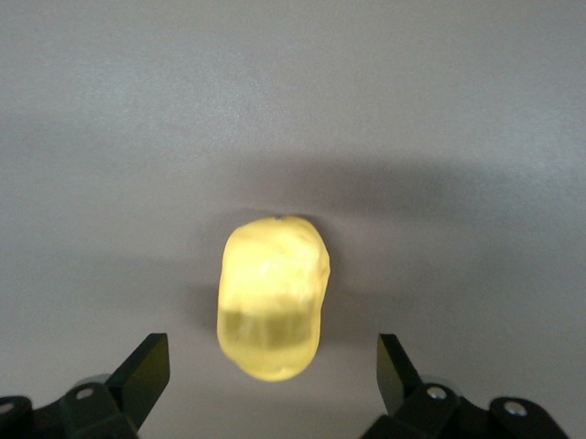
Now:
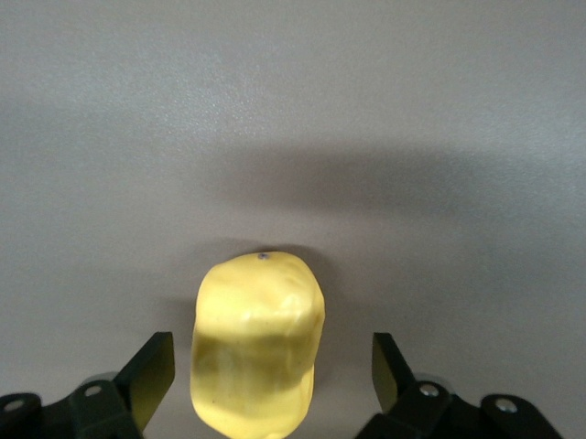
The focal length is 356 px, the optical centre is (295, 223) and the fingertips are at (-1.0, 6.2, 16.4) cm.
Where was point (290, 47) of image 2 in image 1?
[302, 46]
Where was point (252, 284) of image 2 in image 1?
[270, 239]
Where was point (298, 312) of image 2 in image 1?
[308, 262]
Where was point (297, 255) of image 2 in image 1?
[307, 221]
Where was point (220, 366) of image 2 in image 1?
[242, 308]
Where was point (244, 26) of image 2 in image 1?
[263, 29]
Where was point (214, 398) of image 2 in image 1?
[238, 335]
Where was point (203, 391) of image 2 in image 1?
[228, 331]
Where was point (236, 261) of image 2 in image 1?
[256, 222]
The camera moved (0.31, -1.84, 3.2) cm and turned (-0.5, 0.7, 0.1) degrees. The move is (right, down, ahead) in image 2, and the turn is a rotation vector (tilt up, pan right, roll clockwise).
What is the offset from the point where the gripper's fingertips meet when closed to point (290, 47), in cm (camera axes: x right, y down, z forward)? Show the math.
Match in image 1: (302, 46)
Lens distortion: small
With the camera's turn undone = (302, 46) rotated by (0.5, -0.7, -0.1) degrees = (297, 42)
Disparity in x = 297 - 290 = 7 px, too small to triangulate
Depth: about 15.5 cm
Right of the camera = (x - centre x) * depth / focal length = (290 - 295) * 15.5 / 356 = -0.2 cm
Down from the camera = (y - centre y) * depth / focal length = (47 - 223) * 15.5 / 356 = -7.7 cm
Offset = (right, down, depth) - fingertips = (-0.2, -7.7, 15.5) - (-1.0, 6.2, 16.4) = (0.8, -13.9, -0.9) cm
Between the fingers? no
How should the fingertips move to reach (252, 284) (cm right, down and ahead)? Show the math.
Match in image 1: (270, 239)
Lens distortion: small
With the camera's turn undone = (270, 239) rotated by (0.5, -0.7, -0.1) degrees = (266, 236)
Disparity in y = 236 - 284 = -48 px
Pixels from centre = 236 - 223 = 13 px
Depth = (focal length * move down - pixels from centre * move ahead) / disparity = (356 * (-1.84) - 13 * 3.2) / (-48) = (-655.04 - 41.6) / (-48) = -696.64 / (-48) = 14.5 cm
Right of the camera = (x - centre x) * depth / focal length = (252 - 295) * 14.5 / 356 = -1.8 cm
Down from the camera = (y - centre y) * depth / focal length = (284 - 223) * 14.5 / 356 = 2.5 cm
Offset = (right, down, depth) - fingertips = (-1.8, 2.5, 14.5) - (-1.0, 6.2, 16.4) = (-0.8, -3.7, -1.9) cm
Between the fingers? no
